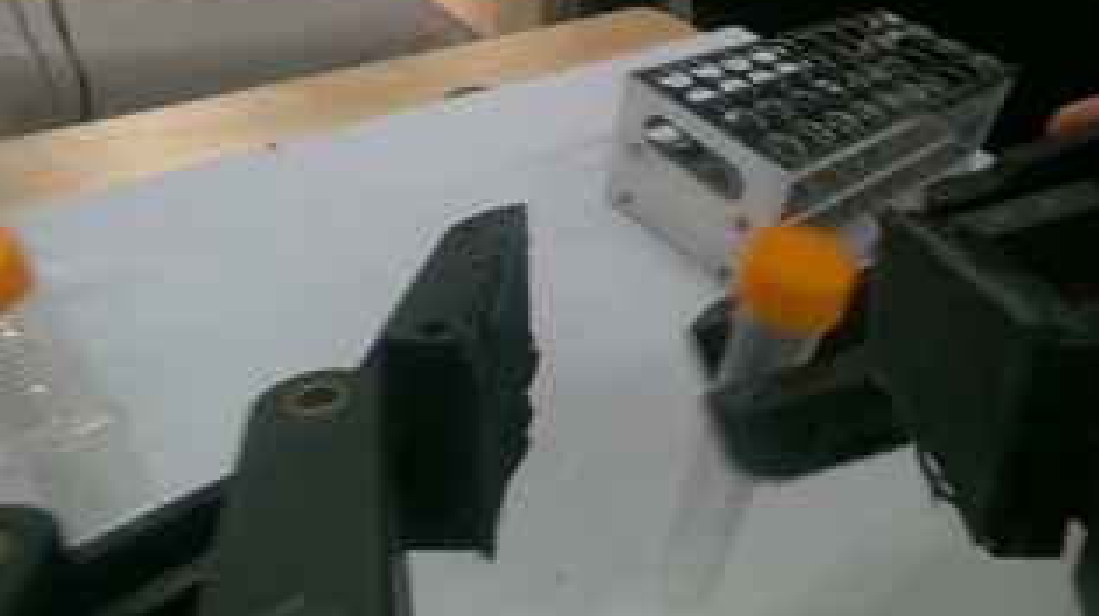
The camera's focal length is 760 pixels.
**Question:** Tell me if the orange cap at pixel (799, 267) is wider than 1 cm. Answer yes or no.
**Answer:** yes

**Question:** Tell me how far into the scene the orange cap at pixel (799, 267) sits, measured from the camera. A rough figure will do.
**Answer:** Approximately 6 in.

